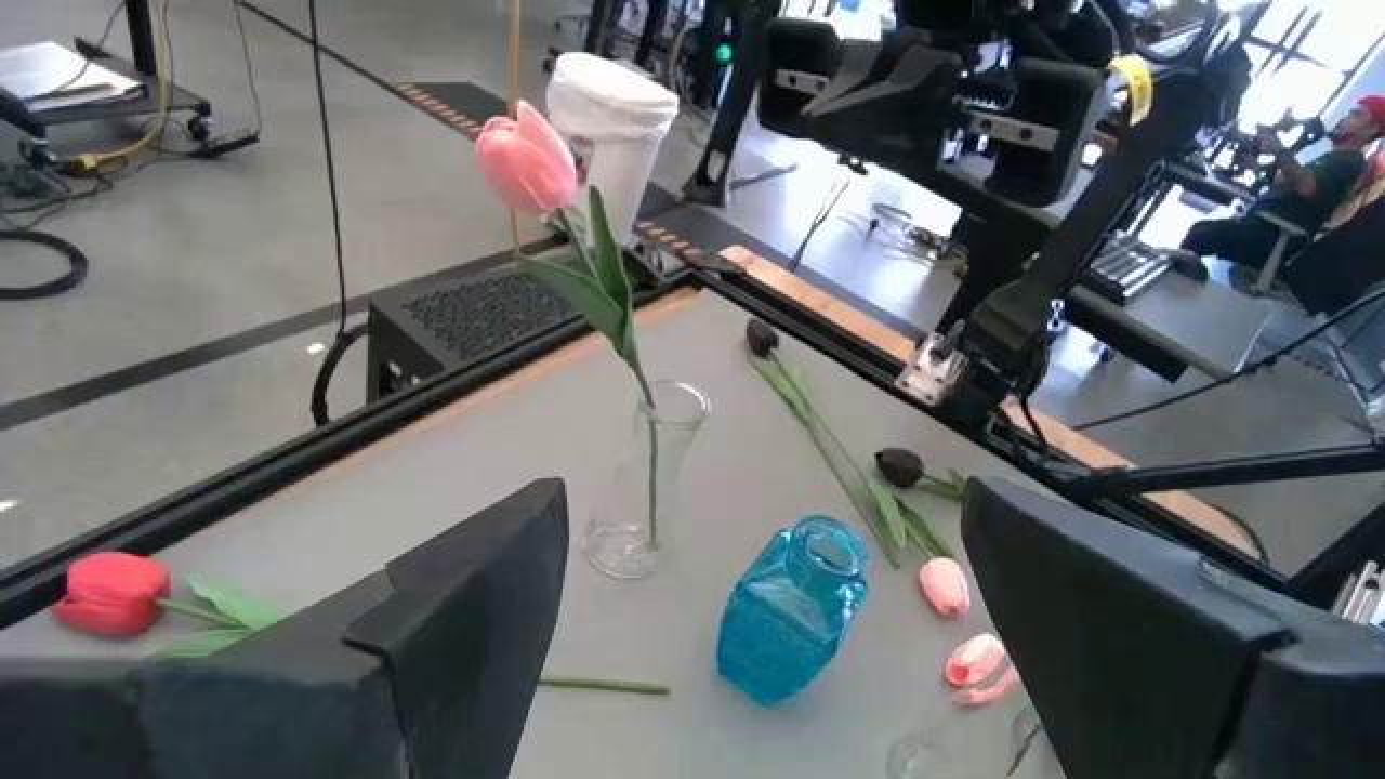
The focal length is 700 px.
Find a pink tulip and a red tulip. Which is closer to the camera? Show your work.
Pink tulip: at (526, 163), depth ≈ 28.2 cm
Red tulip: at (117, 583), depth ≈ 36.0 cm
Compare the depths: 28.2 < 36.0
Closer: pink tulip
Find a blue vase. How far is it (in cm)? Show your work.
Pixel: (801, 591)
Edges: (745, 576), (840, 640)
Size in pixels = sqrt((840 - 745)^2 + (640 - 576)^2) = 115 px
Physical size ≈ 6.3 cm
Distance from the camera = focal length * physical size / size in pixels = 700 * 6.3 / 115 = 38.3 cm
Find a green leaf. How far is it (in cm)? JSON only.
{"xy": [252, 613], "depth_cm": 38.5}
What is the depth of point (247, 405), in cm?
158.0
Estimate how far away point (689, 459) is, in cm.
61.6
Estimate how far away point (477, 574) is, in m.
0.07
